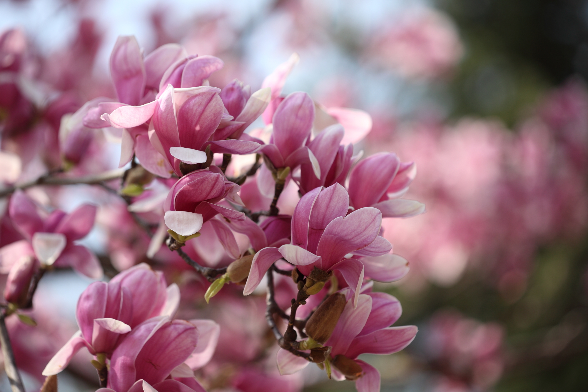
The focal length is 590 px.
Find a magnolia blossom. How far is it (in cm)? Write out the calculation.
Location: (327, 239)
Edge pixels: (251, 264), (381, 220)
Apparent size = √((381 − 251)² + (264 − 220)²) = 137 px
Physical size ≈ 8.9 cm
Distance from the camera = focal length × physical size / apparent size = 590 × 8.9 / 137 = 38.3 cm
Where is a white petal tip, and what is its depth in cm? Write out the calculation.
Location: (188, 155)
Edge pixels: (169, 151), (205, 159)
Apparent size = √((205 − 169)² + (159 − 151)²) = 37 px
Physical size ≈ 2.4 cm
Distance from the camera = focal length × physical size / apparent size = 590 × 2.4 / 37 = 38.3 cm
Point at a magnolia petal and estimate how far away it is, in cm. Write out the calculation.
Location: (382, 341)
Edge pixels: (345, 353), (417, 331)
Apparent size = √((417 − 345)² + (353 − 331)²) = 75 px
Physical size ≈ 5.4 cm
Distance from the camera = focal length × physical size / apparent size = 590 × 5.4 / 75 = 42.5 cm
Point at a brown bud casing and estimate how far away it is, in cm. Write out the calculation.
Location: (325, 318)
Edge pixels: (312, 338), (341, 293)
Apparent size = √((341 − 312)² + (338 − 293)²) = 54 px
Physical size ≈ 3.6 cm
Distance from the camera = focal length × physical size / apparent size = 590 × 3.6 / 54 = 39.3 cm
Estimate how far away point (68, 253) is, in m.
0.525
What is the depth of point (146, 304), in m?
0.437
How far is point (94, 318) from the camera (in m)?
0.415
